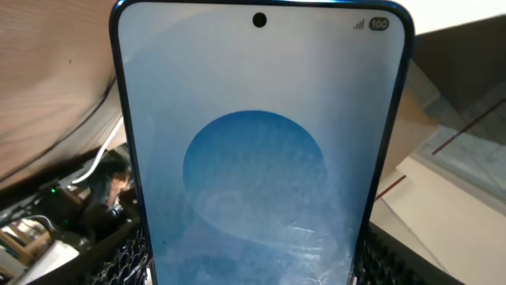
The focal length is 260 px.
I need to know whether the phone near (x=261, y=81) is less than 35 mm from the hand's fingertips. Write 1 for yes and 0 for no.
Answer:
0
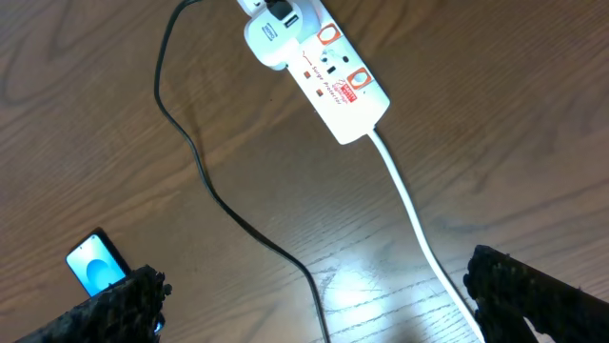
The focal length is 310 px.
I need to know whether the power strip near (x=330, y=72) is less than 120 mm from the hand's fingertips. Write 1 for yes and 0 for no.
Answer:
0
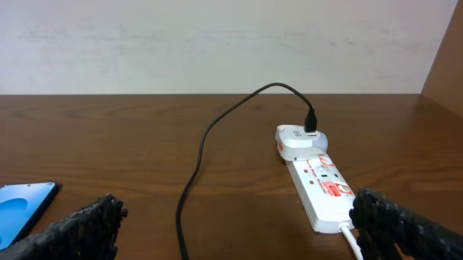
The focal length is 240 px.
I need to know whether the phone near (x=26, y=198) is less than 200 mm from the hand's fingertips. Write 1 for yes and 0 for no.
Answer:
0
